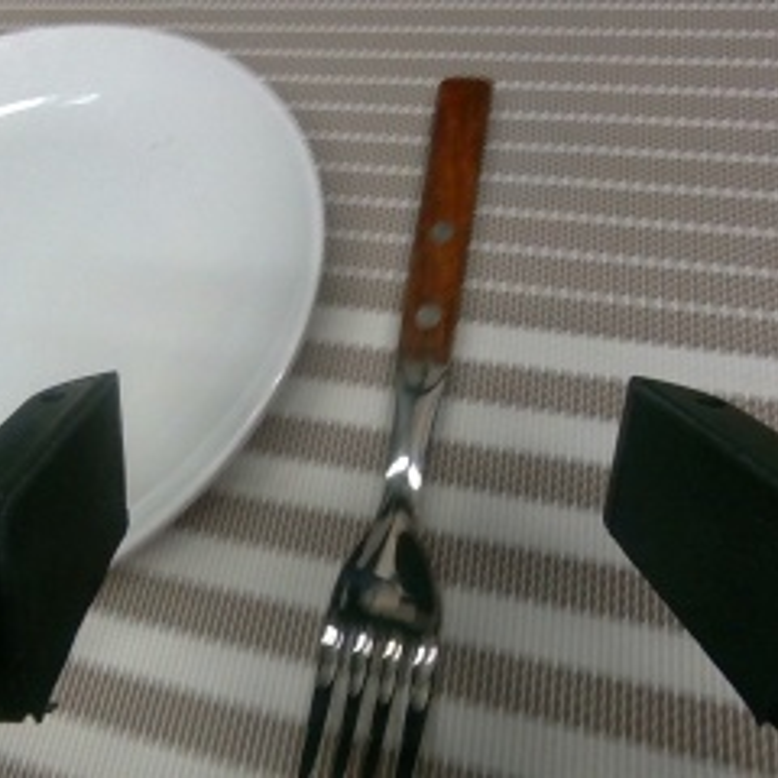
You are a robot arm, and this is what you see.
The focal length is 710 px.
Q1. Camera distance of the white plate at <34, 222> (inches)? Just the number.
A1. 8.7

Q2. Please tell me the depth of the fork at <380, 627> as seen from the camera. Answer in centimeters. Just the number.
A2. 15.0

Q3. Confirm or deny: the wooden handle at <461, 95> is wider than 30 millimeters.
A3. No.

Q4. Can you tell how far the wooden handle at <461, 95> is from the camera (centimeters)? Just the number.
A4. 20.8

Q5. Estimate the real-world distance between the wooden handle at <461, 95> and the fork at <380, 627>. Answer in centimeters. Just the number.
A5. 15.2

